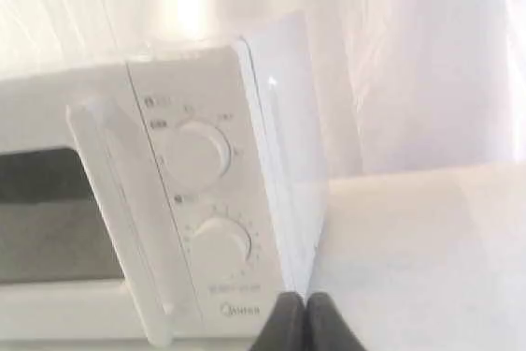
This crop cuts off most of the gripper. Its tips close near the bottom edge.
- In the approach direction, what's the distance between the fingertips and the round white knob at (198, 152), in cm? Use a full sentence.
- The forward offset of the round white knob at (198, 152) from the gripper's fingertips along the approach axis is 22.4 centimetres.
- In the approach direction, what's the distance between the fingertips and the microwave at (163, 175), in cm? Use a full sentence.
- The forward offset of the microwave at (163, 175) from the gripper's fingertips along the approach axis is 23.4 centimetres.
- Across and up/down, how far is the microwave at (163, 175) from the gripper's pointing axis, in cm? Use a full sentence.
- It's 9.9 centimetres left and 2.7 centimetres down in the gripper's frame.
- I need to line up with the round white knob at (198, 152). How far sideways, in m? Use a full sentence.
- The lateral offset of the round white knob at (198, 152) from the gripper fingertips is 0.069 metres left.
